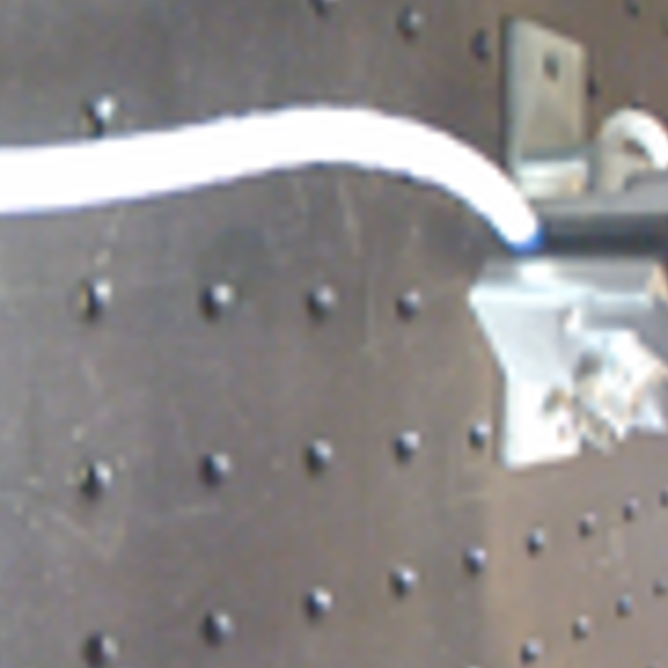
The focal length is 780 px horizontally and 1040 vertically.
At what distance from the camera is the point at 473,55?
0.19 m

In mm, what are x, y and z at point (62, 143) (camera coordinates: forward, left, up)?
(130, 48, 25)

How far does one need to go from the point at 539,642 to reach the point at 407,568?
0.06 meters

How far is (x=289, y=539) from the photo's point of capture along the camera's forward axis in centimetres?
16.1

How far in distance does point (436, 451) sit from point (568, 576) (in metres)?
0.07

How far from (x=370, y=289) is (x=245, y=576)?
5.4 cm

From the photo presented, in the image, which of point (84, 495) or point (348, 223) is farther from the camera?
point (348, 223)

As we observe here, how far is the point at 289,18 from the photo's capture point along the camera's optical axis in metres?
0.16

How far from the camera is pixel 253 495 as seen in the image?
0.511 ft

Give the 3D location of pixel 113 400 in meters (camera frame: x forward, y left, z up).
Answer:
(0.138, 0.040, -0.009)

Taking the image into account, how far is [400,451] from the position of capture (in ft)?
0.59

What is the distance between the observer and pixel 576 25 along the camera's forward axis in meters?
0.21

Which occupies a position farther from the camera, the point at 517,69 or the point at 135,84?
the point at 517,69

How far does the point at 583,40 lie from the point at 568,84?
0.02 metres

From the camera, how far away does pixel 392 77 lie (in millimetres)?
174

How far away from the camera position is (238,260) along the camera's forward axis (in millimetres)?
152

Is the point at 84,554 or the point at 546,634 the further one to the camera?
the point at 546,634
